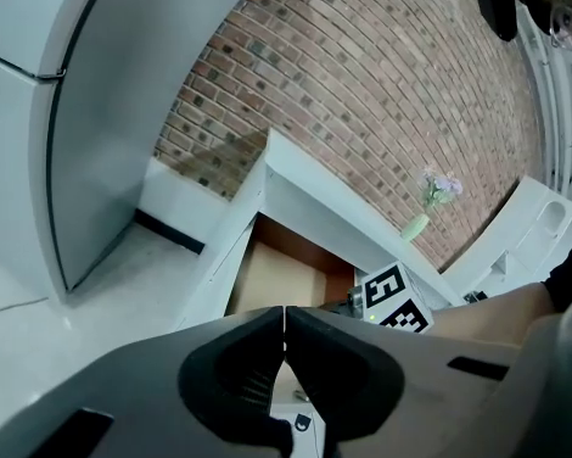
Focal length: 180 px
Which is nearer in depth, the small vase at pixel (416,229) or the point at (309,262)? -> The point at (309,262).
